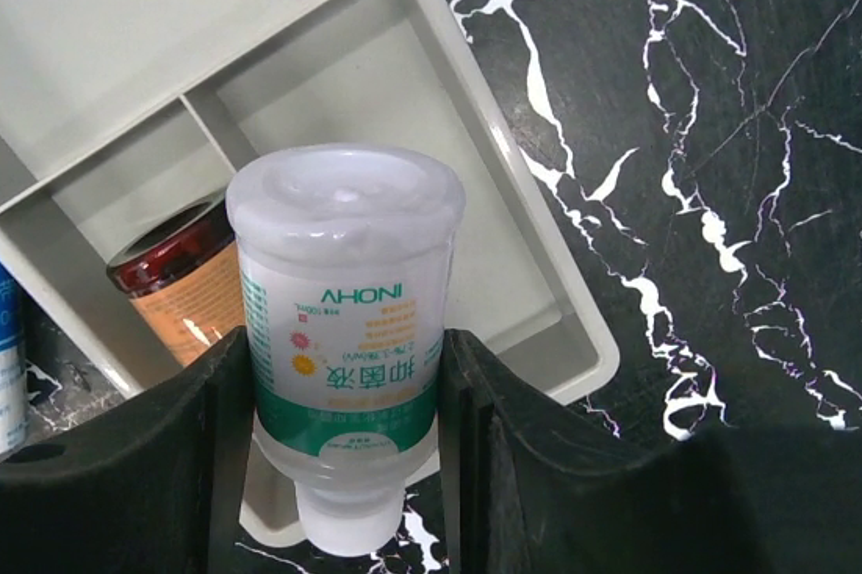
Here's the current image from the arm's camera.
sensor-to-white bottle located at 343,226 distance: 108 millimetres.
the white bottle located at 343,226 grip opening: 40 millimetres.
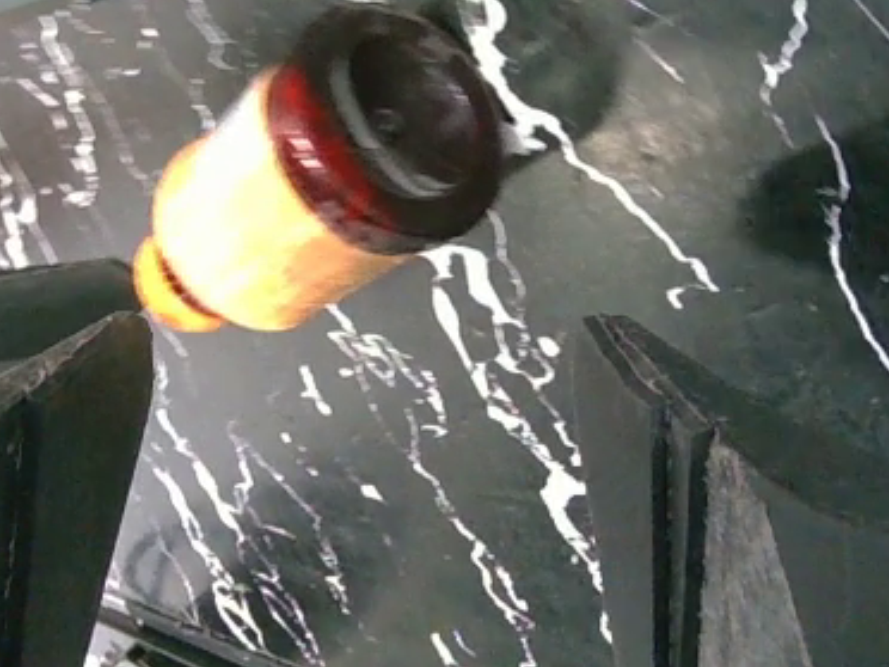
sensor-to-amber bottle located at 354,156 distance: 149 millimetres.
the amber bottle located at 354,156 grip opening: 40 millimetres.
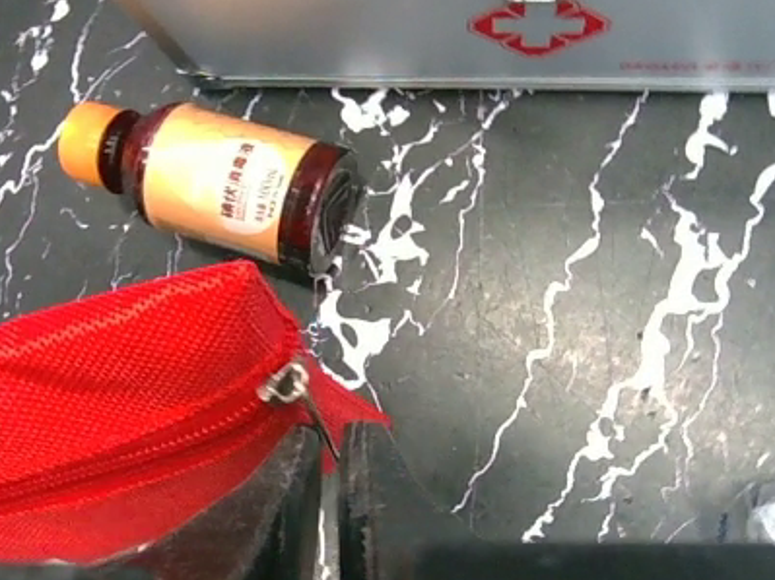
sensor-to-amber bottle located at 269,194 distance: 237 millimetres.
